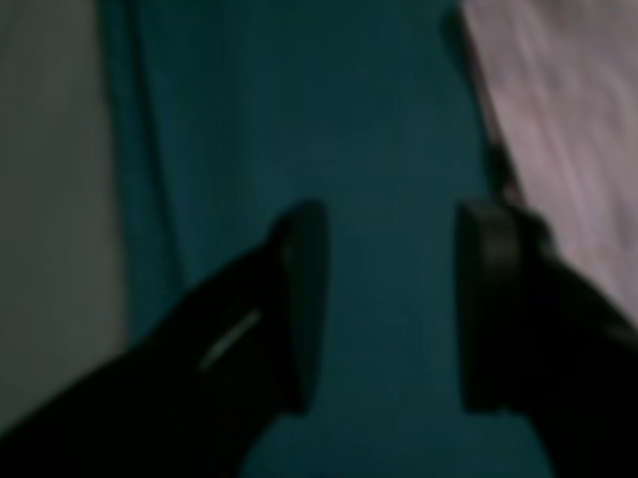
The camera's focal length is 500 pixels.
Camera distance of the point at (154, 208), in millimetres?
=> 247 mm
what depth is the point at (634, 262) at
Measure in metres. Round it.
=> 0.20 m
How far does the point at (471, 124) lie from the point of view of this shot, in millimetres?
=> 225 mm
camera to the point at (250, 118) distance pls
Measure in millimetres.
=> 246 mm
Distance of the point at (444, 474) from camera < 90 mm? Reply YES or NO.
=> NO
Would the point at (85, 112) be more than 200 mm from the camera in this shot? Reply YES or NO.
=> YES
